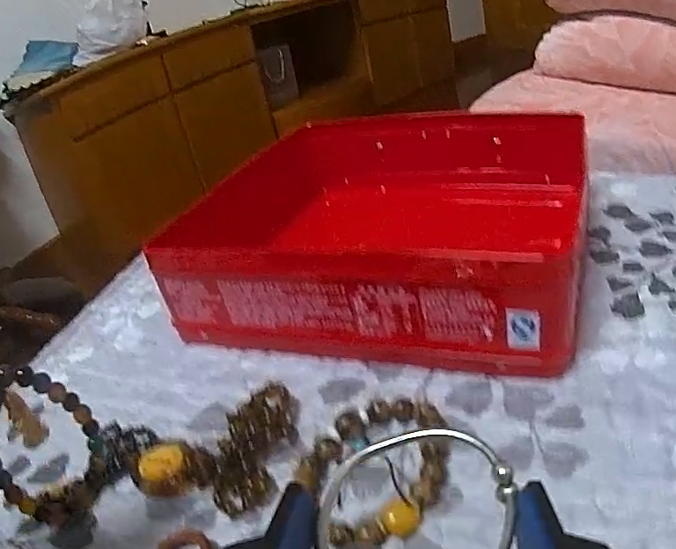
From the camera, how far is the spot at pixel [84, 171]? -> 59.5 in
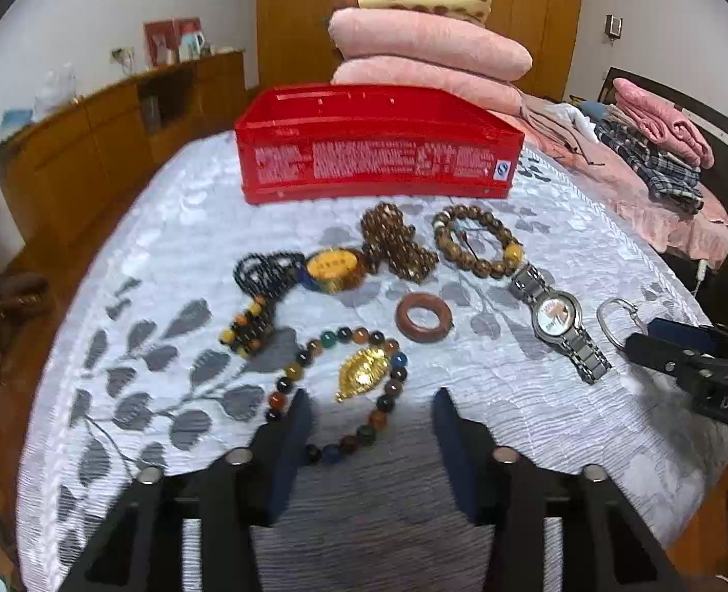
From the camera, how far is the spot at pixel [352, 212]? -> 9.4 in
